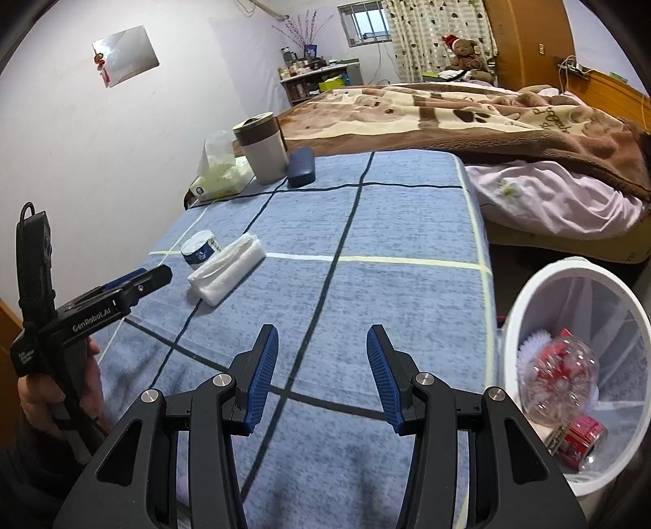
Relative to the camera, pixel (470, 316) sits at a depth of 18.6 centimetres.
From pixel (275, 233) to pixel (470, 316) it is 26.6 centimetres.
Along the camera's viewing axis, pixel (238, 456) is 15.6 centimetres out.
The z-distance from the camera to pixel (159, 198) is 120.3 centimetres.
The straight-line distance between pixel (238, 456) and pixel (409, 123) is 89.7 centimetres.
